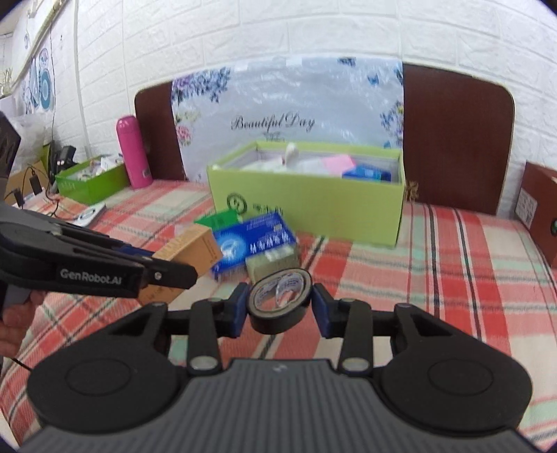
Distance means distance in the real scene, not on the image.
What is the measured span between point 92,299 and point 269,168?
328mm

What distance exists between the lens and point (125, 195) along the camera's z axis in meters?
0.56

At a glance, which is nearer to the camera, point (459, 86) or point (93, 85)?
point (459, 86)

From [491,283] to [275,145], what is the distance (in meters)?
0.42

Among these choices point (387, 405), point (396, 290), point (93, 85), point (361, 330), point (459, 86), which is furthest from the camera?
point (93, 85)

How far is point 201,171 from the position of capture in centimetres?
58.1

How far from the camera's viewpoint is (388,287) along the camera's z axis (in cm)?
26.0

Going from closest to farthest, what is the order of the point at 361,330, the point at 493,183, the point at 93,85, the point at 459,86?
the point at 361,330, the point at 459,86, the point at 493,183, the point at 93,85

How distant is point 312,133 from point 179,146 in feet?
1.06

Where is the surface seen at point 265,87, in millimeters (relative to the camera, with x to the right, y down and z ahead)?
(-23, -252, 428)

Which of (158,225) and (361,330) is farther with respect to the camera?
(158,225)

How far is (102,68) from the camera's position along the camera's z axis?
57.1cm

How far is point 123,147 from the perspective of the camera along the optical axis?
0.56 meters

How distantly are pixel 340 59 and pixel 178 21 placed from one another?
15.58 inches

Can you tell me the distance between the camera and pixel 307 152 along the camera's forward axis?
17.91 inches

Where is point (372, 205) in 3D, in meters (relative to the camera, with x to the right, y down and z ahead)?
(0.111, -0.024, 0.293)

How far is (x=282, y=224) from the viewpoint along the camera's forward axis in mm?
328

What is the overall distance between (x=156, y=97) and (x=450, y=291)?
697 millimetres

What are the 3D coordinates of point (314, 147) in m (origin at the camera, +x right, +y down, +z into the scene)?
(0.063, -0.138, 0.446)

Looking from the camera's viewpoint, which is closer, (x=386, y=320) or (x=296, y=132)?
(x=386, y=320)

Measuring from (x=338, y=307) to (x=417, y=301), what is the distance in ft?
0.62

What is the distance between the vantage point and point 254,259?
0.29m

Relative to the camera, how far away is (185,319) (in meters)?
0.09
